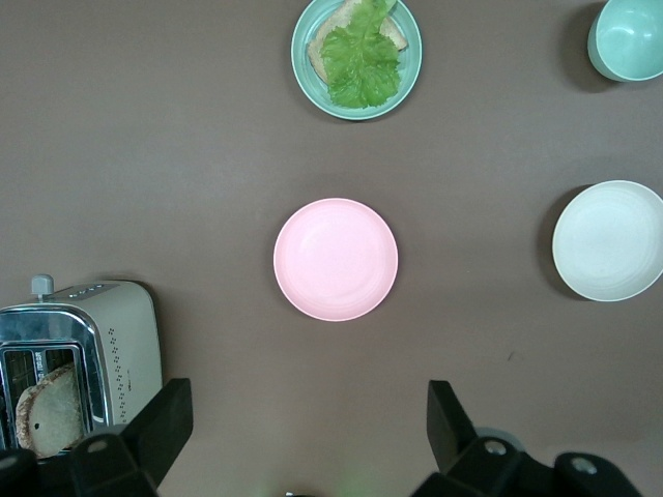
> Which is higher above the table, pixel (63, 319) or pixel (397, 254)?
pixel (63, 319)
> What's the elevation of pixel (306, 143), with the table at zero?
approx. 0.0 centimetres
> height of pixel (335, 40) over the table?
approx. 3.6 centimetres
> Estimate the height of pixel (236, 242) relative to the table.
approx. 0.0 centimetres
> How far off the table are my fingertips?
approx. 50.9 centimetres
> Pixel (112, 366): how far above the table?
approx. 14.8 centimetres
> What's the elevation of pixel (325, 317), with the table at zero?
approx. 1.6 centimetres
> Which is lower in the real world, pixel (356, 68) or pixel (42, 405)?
pixel (356, 68)
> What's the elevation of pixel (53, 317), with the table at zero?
approx. 17.4 centimetres
